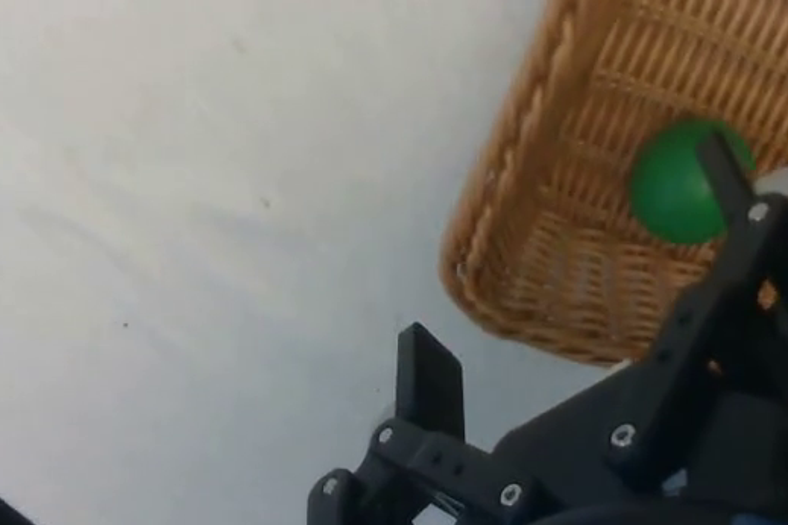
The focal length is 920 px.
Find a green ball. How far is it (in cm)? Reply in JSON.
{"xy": [673, 204], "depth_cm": 33.3}
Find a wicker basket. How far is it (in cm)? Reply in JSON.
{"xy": [548, 261], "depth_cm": 36.7}
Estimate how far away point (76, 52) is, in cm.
37.1
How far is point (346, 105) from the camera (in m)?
0.37
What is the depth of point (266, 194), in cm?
40.5
